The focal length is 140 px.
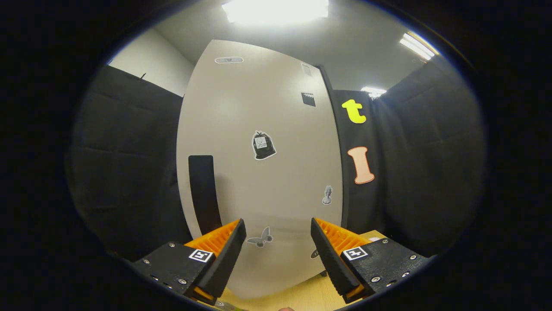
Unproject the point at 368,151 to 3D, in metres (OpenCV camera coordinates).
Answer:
(0.217, -0.019, 0.275)

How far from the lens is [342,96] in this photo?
0.33 metres

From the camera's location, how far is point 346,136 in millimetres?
292

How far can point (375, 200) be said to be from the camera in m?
0.25

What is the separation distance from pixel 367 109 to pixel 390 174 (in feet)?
0.69

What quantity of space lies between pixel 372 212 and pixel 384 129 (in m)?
0.23

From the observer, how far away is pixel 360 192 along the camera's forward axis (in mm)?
257

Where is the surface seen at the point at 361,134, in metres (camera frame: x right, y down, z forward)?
(0.208, -0.068, 0.289)

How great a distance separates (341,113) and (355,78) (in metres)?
0.82

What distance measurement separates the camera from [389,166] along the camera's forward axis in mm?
242

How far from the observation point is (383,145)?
265 mm

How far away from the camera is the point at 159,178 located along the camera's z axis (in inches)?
8.80

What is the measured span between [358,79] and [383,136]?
2.754ft

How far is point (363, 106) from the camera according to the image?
30.9cm

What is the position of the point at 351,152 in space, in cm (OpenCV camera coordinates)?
(17.0, -1.7, 28.1)

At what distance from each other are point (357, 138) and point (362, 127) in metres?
0.04

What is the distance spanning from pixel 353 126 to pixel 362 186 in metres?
0.16

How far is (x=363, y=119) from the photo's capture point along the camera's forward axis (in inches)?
11.78
